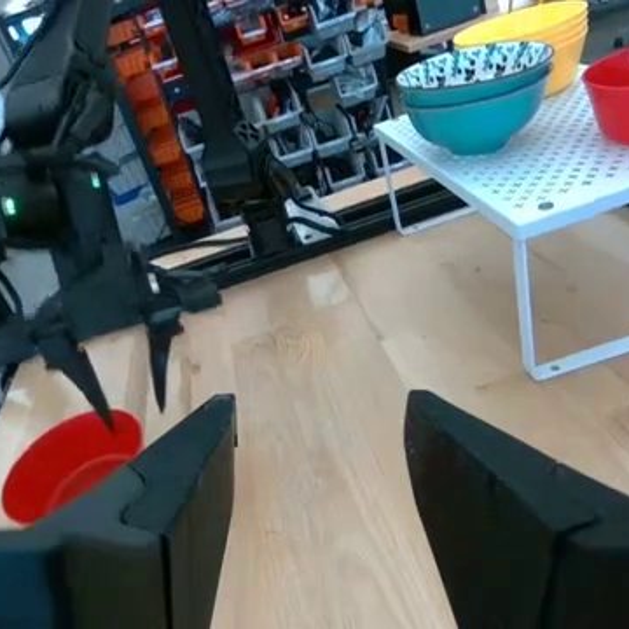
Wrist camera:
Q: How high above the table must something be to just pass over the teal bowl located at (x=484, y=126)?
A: 18 cm
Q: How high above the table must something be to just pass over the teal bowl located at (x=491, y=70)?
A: 21 cm
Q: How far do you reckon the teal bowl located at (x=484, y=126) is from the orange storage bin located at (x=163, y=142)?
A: 256 cm
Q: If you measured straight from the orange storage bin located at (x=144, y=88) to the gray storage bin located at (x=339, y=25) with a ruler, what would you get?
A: 102 cm
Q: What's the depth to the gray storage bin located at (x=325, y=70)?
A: 221 cm
